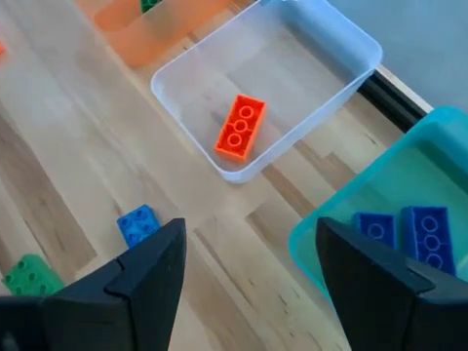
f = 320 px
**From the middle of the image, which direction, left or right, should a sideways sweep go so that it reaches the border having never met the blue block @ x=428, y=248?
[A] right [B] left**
[B]

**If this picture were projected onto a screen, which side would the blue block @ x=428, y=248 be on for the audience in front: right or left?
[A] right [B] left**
[A]

